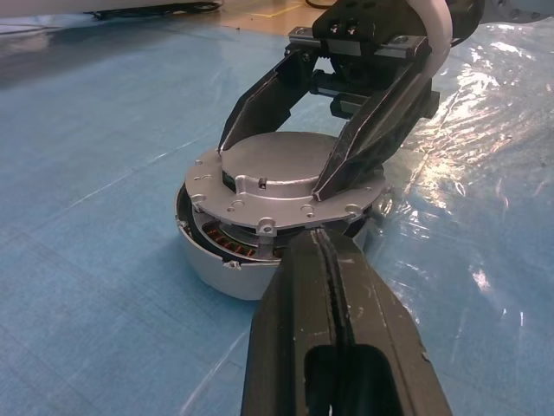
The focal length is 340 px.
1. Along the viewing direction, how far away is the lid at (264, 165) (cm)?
Around 14.8 centimeters.
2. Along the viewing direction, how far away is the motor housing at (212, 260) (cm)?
Around 13.7 centimeters.
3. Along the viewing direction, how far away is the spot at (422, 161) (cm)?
Around 24.2 centimeters.
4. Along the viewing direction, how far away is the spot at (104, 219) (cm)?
Around 20.4 centimeters.
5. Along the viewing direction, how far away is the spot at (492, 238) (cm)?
Around 18.2 centimeters.
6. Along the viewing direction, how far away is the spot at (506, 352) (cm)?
Around 13.4 centimeters.
